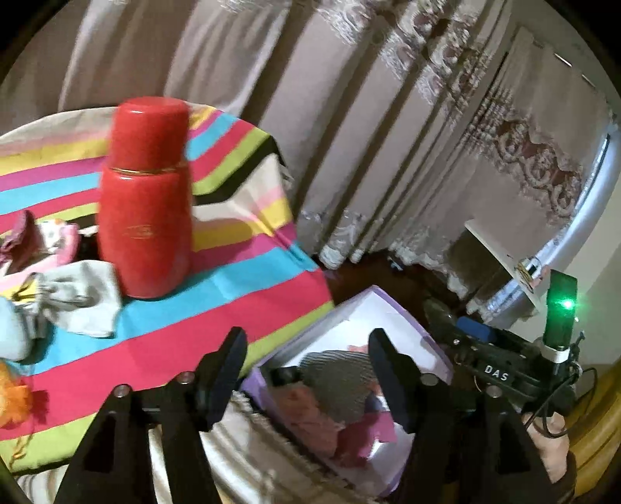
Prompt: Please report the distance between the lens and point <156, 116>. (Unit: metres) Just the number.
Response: 0.142

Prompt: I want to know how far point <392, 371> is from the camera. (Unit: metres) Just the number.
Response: 0.081

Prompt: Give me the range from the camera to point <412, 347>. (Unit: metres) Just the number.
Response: 0.427

